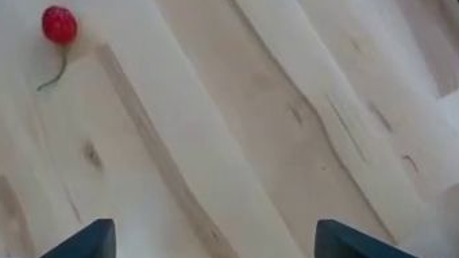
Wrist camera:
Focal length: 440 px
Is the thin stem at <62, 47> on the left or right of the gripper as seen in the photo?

left

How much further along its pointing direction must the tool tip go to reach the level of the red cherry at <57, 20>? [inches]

approx. 8.8 in

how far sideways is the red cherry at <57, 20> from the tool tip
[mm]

left 100 mm

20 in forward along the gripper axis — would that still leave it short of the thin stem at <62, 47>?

no

